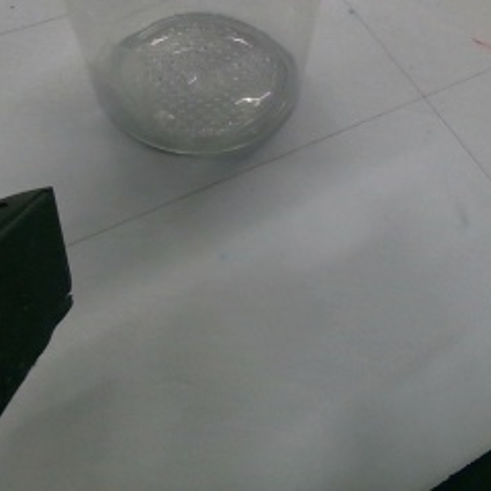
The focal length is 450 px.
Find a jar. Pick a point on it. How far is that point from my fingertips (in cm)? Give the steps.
Where the fingertips would meet: at (281, 226), depth ≈ 10.8 cm
Jar: at (197, 60), depth ≈ 16.5 cm
Ahead = object depth − fingertip depth = 16.5 − 10.8 = 5.7 cm
Right of the fingertips ≈ -2.9 cm
Down from the fingertips ≈ -6.5 cm
Distance = √(ahead² + right² + down²) = √(5.7² + (-2.9)² + (-6.5)²) = 9.1 cm
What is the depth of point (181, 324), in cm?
12.6
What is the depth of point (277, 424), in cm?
11.8
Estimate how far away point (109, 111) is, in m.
0.153
